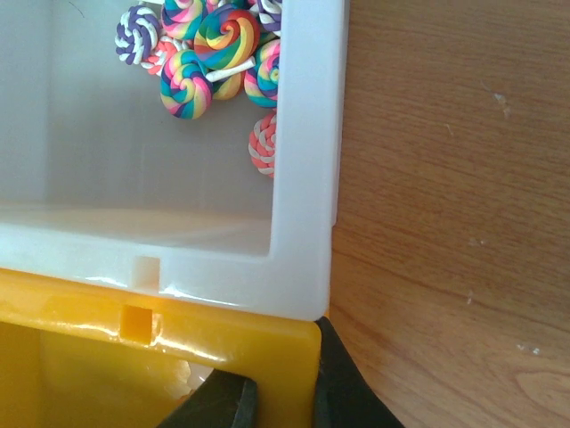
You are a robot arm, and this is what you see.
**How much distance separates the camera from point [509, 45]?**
Approximately 11.3 cm.

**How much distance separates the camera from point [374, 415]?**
Approximately 5.2 cm.

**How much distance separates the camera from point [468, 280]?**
Approximately 11.9 cm.

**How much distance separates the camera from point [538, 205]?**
Approximately 11.2 cm.

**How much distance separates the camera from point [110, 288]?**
Approximately 7.0 cm.

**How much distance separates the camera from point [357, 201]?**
Approximately 13.2 cm.

